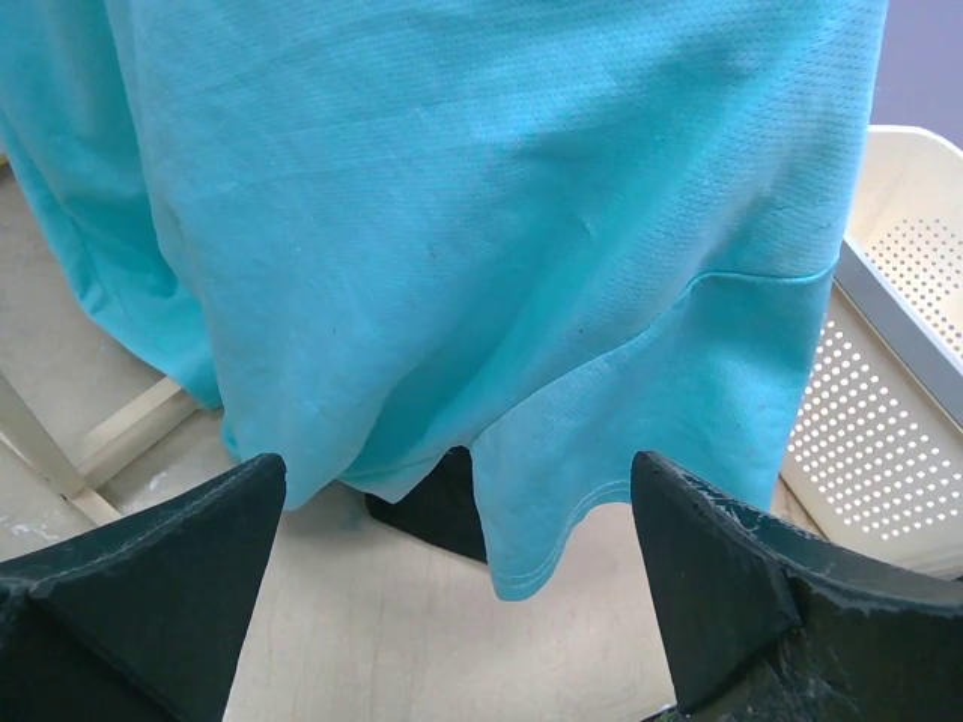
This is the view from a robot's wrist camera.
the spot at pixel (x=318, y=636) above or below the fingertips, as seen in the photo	below
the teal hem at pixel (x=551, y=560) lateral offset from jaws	right: 1.3 inches
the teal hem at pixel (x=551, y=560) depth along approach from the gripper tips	0.7 inches
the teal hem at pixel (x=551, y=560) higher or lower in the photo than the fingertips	lower
